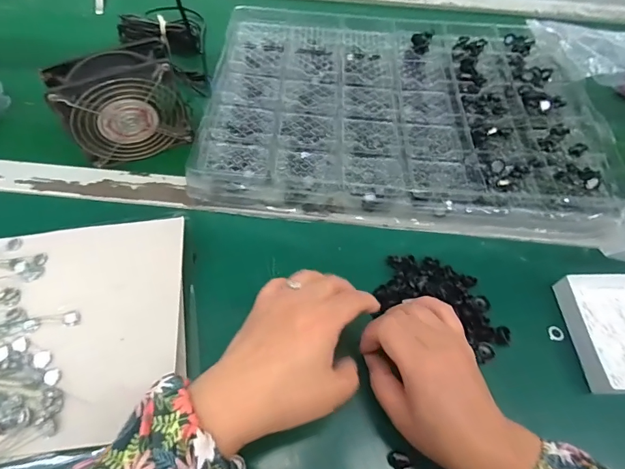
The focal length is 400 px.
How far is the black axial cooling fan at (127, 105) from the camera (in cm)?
43.6
